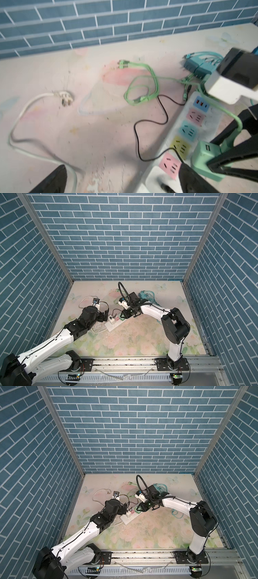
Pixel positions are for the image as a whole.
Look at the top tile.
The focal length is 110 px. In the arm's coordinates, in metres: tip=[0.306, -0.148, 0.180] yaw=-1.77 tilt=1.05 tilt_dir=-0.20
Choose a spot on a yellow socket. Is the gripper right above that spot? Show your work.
Yellow socket: pixel (181, 147)
Spot straight below the gripper: (120, 178)
Error right in the picture ≈ 0.126 m
Error up in the picture ≈ 0.048 m
Picture right, in the arm's axes = (cos(yaw), sin(yaw)) = (cos(-1.77), sin(-1.77)) = (-0.198, -0.980)
Picture up, in the arm's axes = (-sin(yaw), cos(yaw)) = (0.980, -0.198)
Move = error right × picture right + error up × picture up = 0.126 × (-0.198, -0.980) + 0.048 × (0.980, -0.198) = (0.022, -0.133) m
Goal = tip + move = (0.306, -0.148) + (0.022, -0.133) = (0.328, -0.281) m
Distance to move = √(0.022² + (-0.133)²) = 0.135 m
Lined up (within 0.02 m)? 0.135 ≥ 0.02, so no
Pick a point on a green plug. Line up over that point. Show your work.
Green plug: pixel (203, 155)
Spot straight below the gripper: (120, 178)
Error right in the picture ≈ 0.119 m
Error up in the picture ≈ 0.021 m
Picture right, in the arm's axes = (cos(yaw), sin(yaw)) = (cos(-1.77), sin(-1.77)) = (-0.198, -0.980)
Picture up, in the arm's axes = (-sin(yaw), cos(yaw)) = (0.980, -0.198)
Move = error right × picture right + error up × picture up = 0.119 × (-0.198, -0.980) + 0.021 × (0.980, -0.198) = (-0.003, -0.121) m
Goal = tip + move = (0.306, -0.148) + (-0.003, -0.121) = (0.303, -0.269) m
Distance to move = √((-0.003)² + (-0.121)²) = 0.121 m
Lined up already (within 0.02 m)? 0.121 ≥ 0.02, so no
